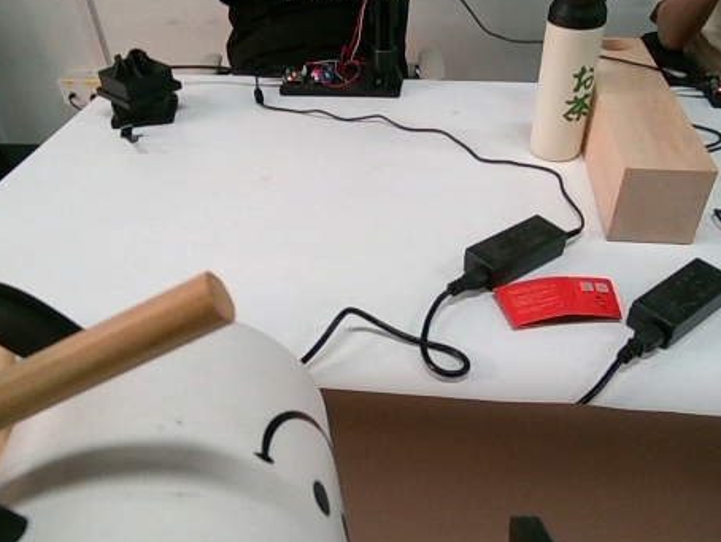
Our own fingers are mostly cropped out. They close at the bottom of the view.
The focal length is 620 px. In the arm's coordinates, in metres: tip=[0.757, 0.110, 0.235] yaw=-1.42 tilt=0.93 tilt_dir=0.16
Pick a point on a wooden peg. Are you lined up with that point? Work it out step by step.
Wooden peg: pixel (80, 358)
Where the gripper would land if it went straight down: (331, 533)
Gap right in the image ~ -0.038 m
Gap up in the image ~ -0.008 m (measured in the arm's xy plane; from this camera angle, the point appears above the landing spot)
Image right, in the arm's axes = (cos(yaw), sin(yaw)) = (cos(-1.42), sin(-1.42)) = (0.150, -0.989)
Image up, in the arm's axes = (-sin(yaw), cos(yaw)) = (0.989, 0.150)
Move = gap right * image right + gap up * image up = -0.038 * (0.150, -0.989) + (-0.008) * (0.989, 0.150) = (-0.014, 0.036) m
Goal = tip + move = (0.757, 0.110) + (-0.014, 0.036) = (0.743, 0.146) m
Distance to move = sqrt((-0.014)**2 + 0.036**2) = 0.039 m
Lined up (within 0.02 m)? 0.039 >= 0.02, so no
